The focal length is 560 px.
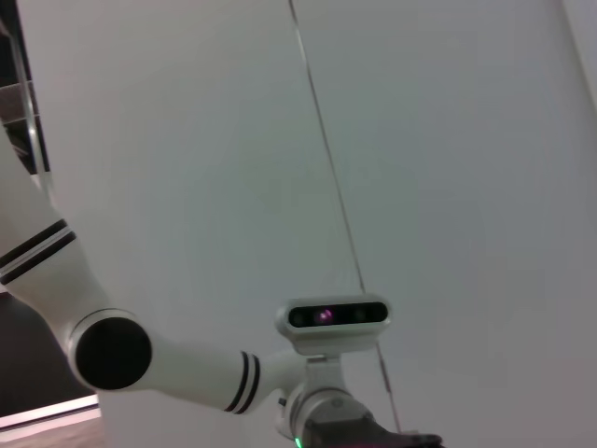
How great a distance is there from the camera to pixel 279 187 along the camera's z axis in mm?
887

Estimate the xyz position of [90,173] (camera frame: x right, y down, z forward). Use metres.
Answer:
(-0.328, -0.080, 0.873)

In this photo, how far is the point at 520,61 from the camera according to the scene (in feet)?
3.029

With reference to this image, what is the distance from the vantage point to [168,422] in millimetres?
843

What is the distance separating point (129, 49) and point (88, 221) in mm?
279

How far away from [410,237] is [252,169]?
272 millimetres

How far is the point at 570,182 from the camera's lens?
91.0 centimetres

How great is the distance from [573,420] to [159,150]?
2.461 feet

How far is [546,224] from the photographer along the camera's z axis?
0.903 m

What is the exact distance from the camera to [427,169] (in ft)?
2.955

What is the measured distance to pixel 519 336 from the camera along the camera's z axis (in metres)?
0.884

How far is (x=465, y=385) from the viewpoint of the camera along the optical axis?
2.858 feet

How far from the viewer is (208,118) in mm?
891

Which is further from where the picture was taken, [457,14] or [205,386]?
[457,14]

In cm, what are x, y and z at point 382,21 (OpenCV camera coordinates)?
(12.6, -33.0, 91.9)

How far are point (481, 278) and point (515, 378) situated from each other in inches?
6.25

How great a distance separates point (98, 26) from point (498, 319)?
777 millimetres

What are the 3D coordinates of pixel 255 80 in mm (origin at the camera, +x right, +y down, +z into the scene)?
(-79, -230, 900)

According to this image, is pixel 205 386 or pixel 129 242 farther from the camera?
pixel 129 242

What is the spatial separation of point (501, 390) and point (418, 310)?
0.173 m
